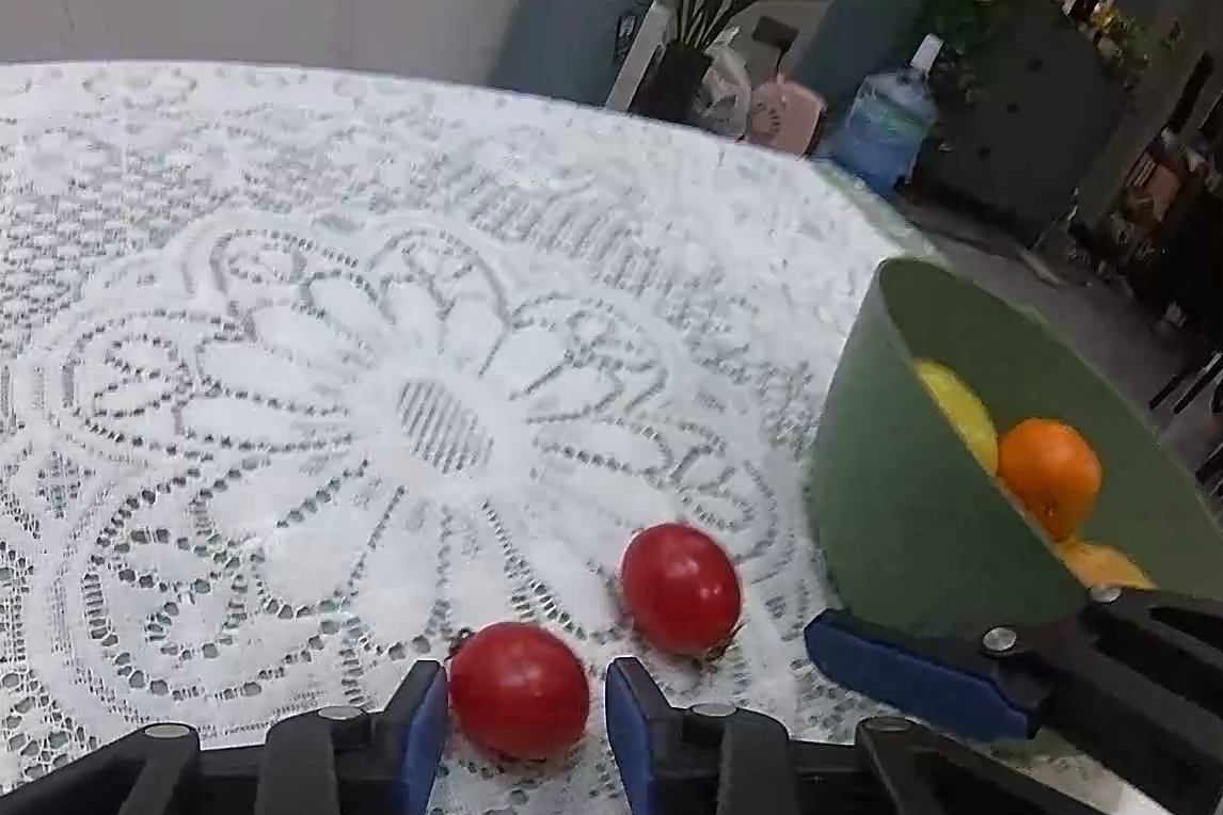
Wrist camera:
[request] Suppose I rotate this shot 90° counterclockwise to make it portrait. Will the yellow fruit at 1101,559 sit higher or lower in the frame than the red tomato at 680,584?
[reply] Higher
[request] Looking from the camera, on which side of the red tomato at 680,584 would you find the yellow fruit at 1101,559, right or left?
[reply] Right
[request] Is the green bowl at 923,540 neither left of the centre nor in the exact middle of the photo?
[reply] Yes
